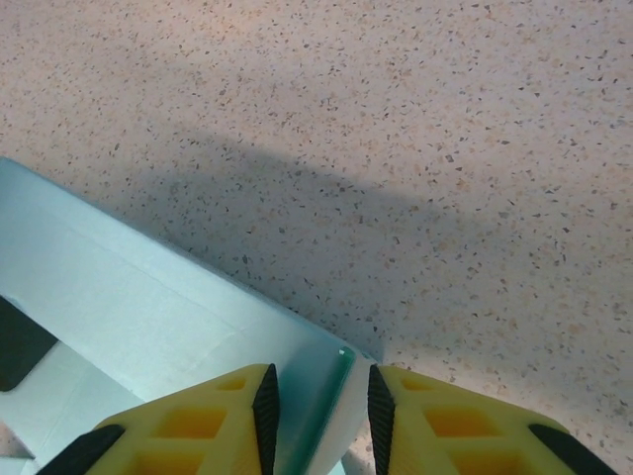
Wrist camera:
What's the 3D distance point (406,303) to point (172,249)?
Approximately 120 mm.
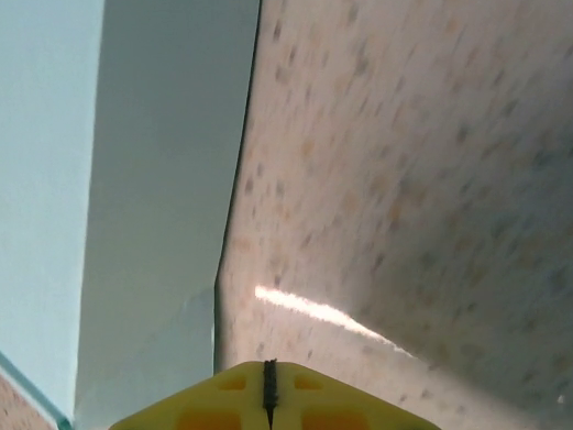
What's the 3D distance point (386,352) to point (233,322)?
Approximately 48 mm.
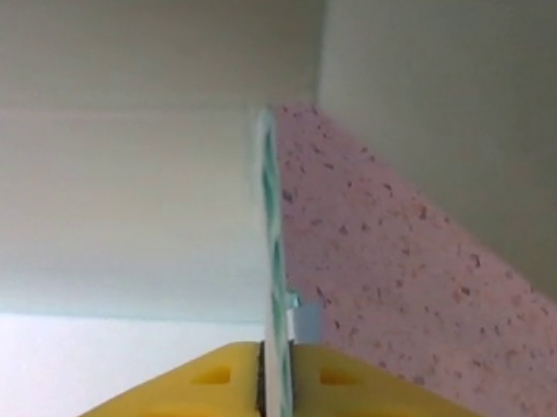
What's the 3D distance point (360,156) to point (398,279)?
Approximately 43 mm.
